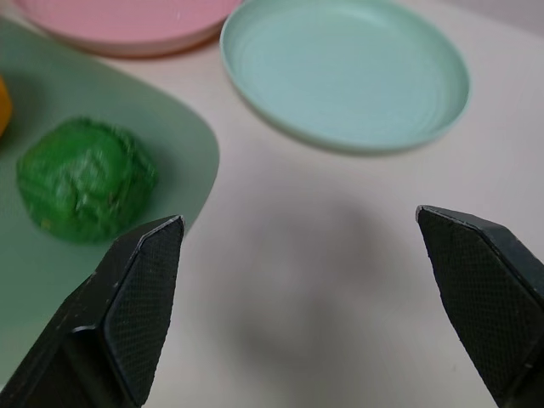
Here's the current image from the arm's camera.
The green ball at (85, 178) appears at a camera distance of 5.9 inches.
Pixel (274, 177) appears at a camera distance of 8.7 inches.
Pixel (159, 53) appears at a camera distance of 10.6 inches.
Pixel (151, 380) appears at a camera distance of 2.9 inches.
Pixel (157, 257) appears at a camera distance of 3.1 inches.
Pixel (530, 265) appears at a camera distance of 2.6 inches.
